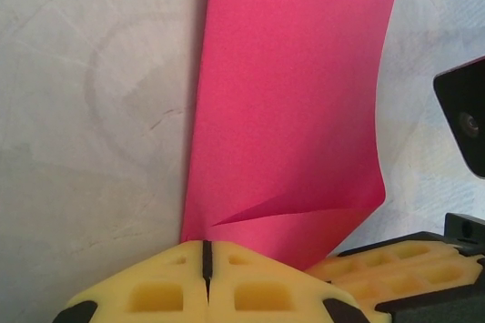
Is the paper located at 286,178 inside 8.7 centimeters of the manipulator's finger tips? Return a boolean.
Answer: true
